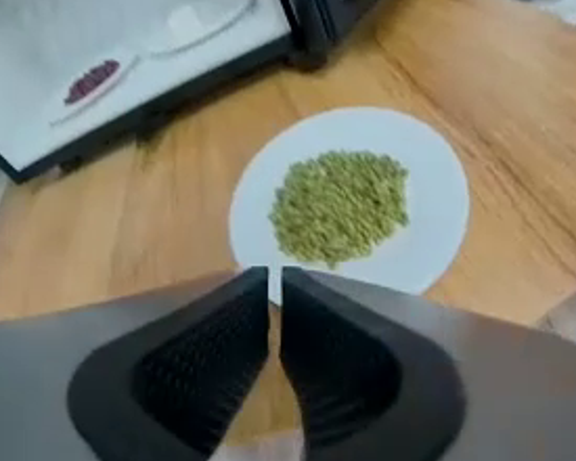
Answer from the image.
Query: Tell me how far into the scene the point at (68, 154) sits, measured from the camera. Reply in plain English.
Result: Somewhere near 32.5 cm.
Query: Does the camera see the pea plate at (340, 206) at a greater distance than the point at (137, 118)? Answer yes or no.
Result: no
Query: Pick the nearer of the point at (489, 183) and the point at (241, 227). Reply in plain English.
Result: Pretty sure it's the point at (489, 183).
